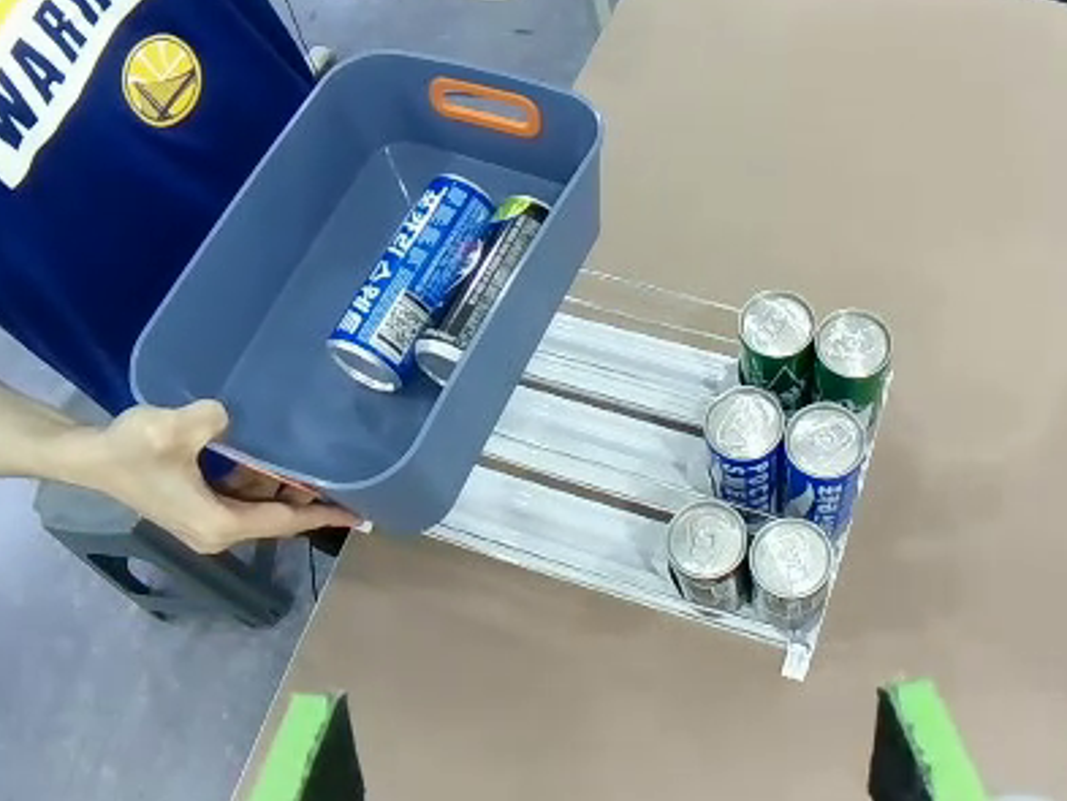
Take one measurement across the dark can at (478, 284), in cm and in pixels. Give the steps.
Actual size ≈ 12.6 cm
Edges: (426, 373), (531, 198)
Apparent size = √((531 − 426)² + (373 − 198)²) = 204 px
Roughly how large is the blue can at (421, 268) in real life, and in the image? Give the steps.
Actual size ≈ 13.5 cm
Edges: (358, 378), (471, 182)
Apparent size = √((471 − 358)² + (378 − 182)²) = 226 px
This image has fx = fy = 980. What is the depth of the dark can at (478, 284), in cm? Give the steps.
Distance from the camera = focal length × actual size ÷ apparent size = 980 × 12.6 ÷ 204 = 60.5 cm
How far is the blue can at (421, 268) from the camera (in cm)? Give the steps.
Distance from the camera = focal length × actual size ÷ apparent size = 980 × 13.5 ÷ 226 = 58.5 cm
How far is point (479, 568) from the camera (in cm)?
75.0
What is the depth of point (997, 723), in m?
0.645
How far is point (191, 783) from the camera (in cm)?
158.1
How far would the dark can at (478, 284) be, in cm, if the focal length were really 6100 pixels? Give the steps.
Distance from the camera = focal length × actual size ÷ apparent size = 6100 × 12.6 ÷ 204 = 376.8 cm
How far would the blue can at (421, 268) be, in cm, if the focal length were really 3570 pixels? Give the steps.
Distance from the camera = focal length × actual size ÷ apparent size = 3570 × 13.5 ÷ 226 = 213.3 cm
